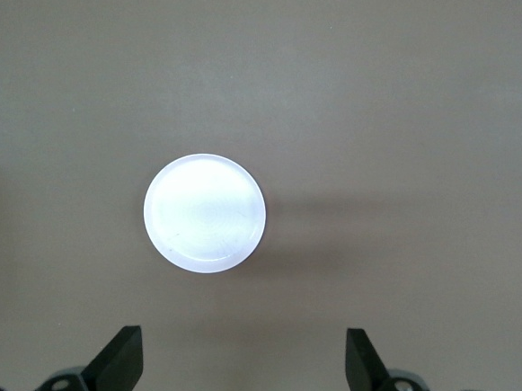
How far ahead of your fingertips is the round plate located at (205, 213), counting only the way the gripper faces?
About 38.4 centimeters

How far left/right must the TCP travel to sit in line with the round plate located at (205, 213)?
Left 8.6 centimeters

Camera frame question: should the TCP go up or down to point at the round plate located at (205, 213)?
Up

